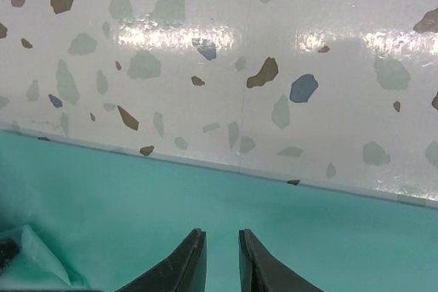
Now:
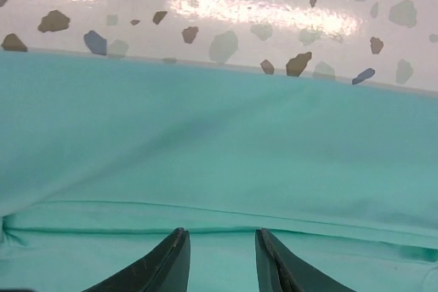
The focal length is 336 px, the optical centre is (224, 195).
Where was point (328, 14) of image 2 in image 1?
out of view
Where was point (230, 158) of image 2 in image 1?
out of view
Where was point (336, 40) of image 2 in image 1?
out of view
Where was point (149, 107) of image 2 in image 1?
hidden
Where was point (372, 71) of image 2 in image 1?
out of view
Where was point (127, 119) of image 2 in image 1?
hidden
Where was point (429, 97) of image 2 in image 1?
out of view
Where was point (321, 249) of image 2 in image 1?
out of view
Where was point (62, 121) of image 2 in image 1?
hidden
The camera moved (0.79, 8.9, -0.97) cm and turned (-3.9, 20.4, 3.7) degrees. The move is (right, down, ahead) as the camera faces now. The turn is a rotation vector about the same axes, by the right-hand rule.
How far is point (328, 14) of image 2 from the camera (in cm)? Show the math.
Match in image 1: out of view, so can't triangulate
Depth ≈ 20.7 cm
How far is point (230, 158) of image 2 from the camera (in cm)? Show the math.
Match in image 1: out of view, so can't triangulate
Depth ≈ 24.2 cm
